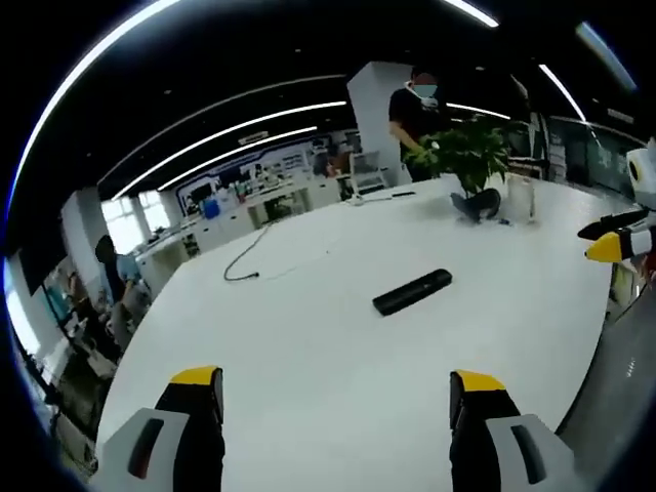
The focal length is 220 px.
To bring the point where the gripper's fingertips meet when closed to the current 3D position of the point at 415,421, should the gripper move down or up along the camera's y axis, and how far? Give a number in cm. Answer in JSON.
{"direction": "down", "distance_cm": 11.4}

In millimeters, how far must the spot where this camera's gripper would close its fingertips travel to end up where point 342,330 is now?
206

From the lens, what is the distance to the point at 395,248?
515 mm

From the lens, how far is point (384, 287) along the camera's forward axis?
391 mm

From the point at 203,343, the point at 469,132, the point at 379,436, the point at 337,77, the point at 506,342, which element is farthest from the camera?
the point at 337,77

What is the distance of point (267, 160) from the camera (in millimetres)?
4201

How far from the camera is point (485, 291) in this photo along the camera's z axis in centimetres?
30.2

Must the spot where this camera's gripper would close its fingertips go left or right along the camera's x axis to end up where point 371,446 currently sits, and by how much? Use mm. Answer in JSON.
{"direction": "right", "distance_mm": 35}

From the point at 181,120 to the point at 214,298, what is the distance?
3.644m

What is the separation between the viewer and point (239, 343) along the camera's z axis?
0.340 metres

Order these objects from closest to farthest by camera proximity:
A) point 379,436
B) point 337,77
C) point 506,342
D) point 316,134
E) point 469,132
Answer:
point 379,436
point 506,342
point 469,132
point 337,77
point 316,134

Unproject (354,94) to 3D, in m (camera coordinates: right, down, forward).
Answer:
(0.249, -2.649, 2.691)

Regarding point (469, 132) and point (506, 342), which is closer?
point (506, 342)

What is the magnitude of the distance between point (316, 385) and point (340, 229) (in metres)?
0.562

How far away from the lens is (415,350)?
25.5cm

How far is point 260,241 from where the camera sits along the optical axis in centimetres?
86.1

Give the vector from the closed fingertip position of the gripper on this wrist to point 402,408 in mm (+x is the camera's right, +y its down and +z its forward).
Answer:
(71, 107, 64)

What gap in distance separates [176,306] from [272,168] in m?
4.325

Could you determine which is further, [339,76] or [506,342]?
[339,76]

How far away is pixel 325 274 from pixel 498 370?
0.391m

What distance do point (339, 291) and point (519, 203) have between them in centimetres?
58.5

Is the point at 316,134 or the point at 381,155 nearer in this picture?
the point at 381,155

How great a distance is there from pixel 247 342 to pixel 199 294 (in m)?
0.349

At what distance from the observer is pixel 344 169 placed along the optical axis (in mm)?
2629

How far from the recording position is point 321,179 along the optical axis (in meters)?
2.509

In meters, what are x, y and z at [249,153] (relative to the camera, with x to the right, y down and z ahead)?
(-2.062, -2.521, 4.289)

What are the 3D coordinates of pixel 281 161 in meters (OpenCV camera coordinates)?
(-1.228, -2.161, 4.212)
